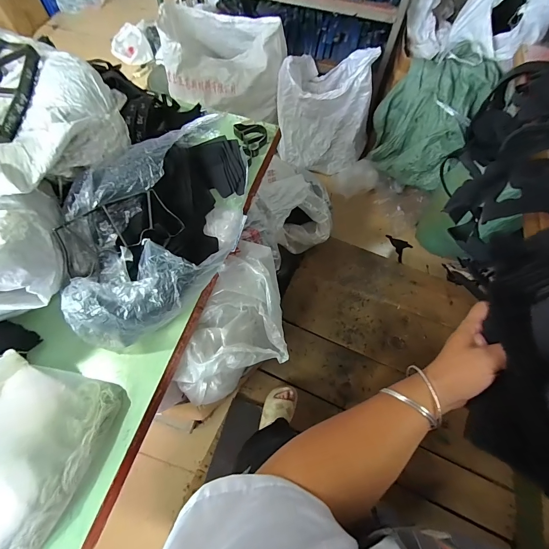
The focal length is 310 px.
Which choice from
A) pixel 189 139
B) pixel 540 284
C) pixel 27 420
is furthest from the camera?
pixel 189 139

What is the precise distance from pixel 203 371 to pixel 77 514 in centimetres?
33.2

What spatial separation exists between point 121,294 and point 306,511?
503 mm

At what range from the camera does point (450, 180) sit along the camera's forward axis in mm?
1488

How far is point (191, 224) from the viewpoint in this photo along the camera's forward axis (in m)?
0.782

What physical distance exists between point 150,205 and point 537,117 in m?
0.830

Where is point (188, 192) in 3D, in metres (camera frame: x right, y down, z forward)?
(-0.218, -0.208, 0.784)

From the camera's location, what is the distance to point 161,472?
1.225 m

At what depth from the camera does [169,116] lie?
39.90 inches

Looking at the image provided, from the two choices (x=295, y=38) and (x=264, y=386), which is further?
(x=295, y=38)

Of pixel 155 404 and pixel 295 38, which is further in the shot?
pixel 295 38

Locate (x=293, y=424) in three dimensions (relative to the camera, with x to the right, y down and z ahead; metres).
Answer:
(0.076, 0.594, 1.222)

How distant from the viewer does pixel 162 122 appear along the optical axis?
1002 millimetres

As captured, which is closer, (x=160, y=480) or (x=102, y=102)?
(x=102, y=102)

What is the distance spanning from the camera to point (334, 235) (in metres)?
1.818

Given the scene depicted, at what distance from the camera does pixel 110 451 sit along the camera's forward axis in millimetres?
627

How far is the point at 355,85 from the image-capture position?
4.674 feet

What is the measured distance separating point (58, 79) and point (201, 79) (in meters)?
0.998

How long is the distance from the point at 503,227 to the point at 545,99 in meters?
0.694

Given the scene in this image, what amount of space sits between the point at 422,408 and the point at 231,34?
190.9cm

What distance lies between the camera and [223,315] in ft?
2.676

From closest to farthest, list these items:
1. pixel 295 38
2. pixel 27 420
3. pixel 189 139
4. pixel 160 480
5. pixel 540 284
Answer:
pixel 540 284, pixel 27 420, pixel 189 139, pixel 160 480, pixel 295 38

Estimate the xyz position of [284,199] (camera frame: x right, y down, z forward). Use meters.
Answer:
(0.040, -0.300, 1.240)
